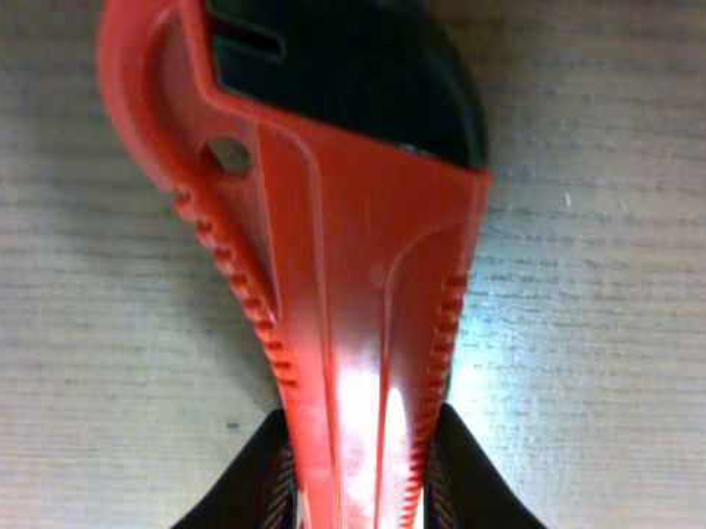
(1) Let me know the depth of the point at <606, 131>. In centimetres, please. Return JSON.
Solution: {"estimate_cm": 6.1}
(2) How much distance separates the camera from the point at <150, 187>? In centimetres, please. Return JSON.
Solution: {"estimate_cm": 6.6}
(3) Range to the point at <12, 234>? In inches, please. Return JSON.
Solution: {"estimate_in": 2.8}
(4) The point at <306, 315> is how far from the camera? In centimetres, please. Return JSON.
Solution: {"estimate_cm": 6.4}
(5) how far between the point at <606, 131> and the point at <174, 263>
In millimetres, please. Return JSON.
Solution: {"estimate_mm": 64}
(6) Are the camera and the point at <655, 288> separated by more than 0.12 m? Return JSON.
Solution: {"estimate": false}
